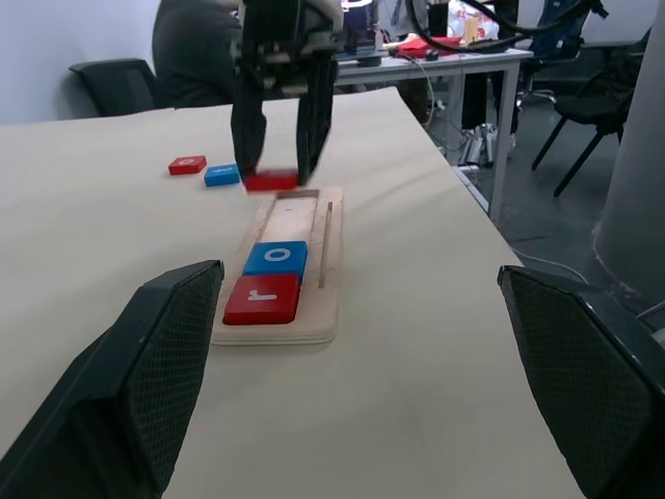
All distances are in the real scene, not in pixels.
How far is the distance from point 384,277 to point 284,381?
0.08m

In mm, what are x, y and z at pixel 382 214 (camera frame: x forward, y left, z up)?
(276, -34, 25)

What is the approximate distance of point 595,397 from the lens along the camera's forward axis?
0.215 feet

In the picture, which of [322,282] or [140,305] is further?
[322,282]

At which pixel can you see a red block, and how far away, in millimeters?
(188,165), 404 millimeters

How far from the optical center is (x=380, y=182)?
33.5cm

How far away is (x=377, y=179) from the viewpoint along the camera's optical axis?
0.34 metres

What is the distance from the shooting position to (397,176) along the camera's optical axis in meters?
0.35

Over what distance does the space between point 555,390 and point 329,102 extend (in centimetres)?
20.2

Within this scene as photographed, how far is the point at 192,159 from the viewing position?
0.42 m

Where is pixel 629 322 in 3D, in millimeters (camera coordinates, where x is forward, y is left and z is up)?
(66, -49, -12)

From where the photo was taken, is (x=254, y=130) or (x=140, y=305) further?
(x=254, y=130)

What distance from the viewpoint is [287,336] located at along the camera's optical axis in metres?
0.17

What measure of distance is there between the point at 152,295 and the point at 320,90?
0.18m

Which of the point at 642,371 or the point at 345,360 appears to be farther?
the point at 345,360

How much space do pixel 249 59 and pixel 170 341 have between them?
0.19m

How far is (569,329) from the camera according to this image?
0.07 meters

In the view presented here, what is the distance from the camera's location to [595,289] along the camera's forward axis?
7.4 cm

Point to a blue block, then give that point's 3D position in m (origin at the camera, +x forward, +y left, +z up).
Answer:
(220, 175), at (0.359, 0.098, 0.067)
